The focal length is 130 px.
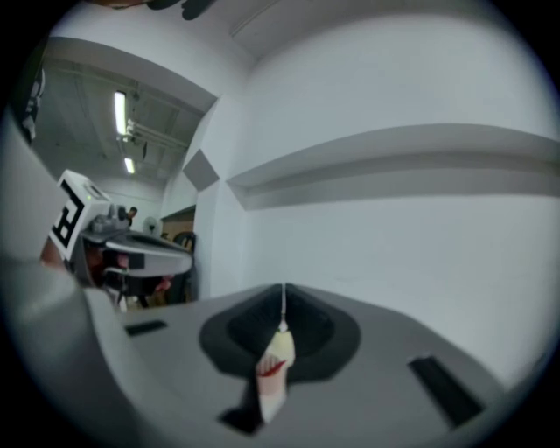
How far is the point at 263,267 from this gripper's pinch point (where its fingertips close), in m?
0.589

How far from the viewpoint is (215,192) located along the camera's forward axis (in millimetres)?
690

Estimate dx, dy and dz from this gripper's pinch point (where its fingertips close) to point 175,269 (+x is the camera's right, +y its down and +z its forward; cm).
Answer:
(-11.6, 0.2, 1.6)

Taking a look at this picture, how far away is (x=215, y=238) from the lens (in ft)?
2.121

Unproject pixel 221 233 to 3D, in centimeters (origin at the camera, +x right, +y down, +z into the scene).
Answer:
(-32.8, 6.6, 67.5)

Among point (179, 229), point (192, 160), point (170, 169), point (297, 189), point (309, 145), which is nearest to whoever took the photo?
point (309, 145)

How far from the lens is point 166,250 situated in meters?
0.121

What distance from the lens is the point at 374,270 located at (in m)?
0.369

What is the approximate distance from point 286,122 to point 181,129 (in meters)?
2.998

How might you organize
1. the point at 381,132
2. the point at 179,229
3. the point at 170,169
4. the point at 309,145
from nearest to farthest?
the point at 381,132
the point at 309,145
the point at 179,229
the point at 170,169

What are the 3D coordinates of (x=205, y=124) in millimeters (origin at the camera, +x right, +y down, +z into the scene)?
(-497, -621, 667)

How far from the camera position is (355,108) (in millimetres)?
295

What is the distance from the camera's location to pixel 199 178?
0.774m

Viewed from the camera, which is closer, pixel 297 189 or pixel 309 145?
pixel 309 145

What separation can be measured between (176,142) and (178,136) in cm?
34.4

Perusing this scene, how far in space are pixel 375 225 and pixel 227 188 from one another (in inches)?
28.72

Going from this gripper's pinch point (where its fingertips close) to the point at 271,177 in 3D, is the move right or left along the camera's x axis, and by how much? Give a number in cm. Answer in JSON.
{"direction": "left", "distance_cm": 4.7}

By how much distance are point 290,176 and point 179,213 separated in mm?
2042

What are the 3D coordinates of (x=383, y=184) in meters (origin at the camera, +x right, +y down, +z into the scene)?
(0.346, -0.126, 0.378)

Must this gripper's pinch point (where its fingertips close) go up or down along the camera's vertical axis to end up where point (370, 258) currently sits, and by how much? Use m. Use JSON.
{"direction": "down", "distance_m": 0.072}

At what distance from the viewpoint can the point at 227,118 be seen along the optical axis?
2.258 ft

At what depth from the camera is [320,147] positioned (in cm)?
37.9

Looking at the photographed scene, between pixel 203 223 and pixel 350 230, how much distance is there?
2.590ft

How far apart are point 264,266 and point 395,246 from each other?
571 millimetres

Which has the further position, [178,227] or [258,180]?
[178,227]

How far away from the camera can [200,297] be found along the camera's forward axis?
0.682m

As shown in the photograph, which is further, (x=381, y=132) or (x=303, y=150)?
(x=303, y=150)
